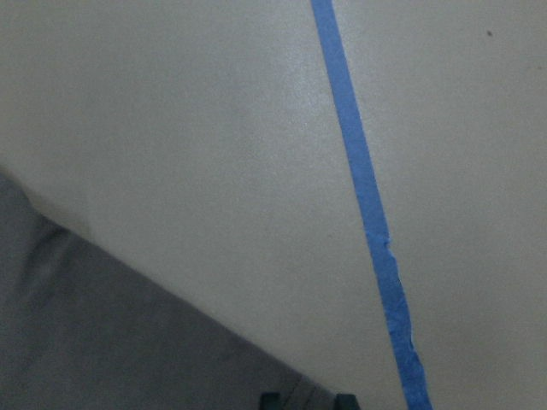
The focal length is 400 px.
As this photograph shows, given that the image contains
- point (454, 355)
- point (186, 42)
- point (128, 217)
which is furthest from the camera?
point (186, 42)

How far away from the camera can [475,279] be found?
0.166 metres

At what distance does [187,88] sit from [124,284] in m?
0.097

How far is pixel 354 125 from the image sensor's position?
7.27 inches

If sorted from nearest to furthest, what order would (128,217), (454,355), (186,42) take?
(454,355), (128,217), (186,42)

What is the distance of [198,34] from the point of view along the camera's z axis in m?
0.201

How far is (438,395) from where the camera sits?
0.156 m

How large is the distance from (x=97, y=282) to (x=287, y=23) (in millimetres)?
153

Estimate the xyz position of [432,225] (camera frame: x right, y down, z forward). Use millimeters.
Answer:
(69, 9, 172)

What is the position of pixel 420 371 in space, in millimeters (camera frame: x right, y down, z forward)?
(59, 67, 158)

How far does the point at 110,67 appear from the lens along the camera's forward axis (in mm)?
199

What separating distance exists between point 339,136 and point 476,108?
65 mm

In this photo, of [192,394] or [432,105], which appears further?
[432,105]

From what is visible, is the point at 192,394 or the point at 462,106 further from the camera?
the point at 462,106

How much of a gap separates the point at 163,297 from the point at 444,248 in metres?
0.122

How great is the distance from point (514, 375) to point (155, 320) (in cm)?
14.8

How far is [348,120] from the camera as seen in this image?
0.608 feet

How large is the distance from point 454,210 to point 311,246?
0.211ft

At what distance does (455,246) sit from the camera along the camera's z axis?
0.556 ft

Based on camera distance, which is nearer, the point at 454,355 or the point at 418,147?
the point at 454,355

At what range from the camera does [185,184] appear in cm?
18.3

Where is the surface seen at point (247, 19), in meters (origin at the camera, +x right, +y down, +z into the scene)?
(-0.014, -0.094, 0.202)

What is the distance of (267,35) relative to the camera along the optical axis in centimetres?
19.9
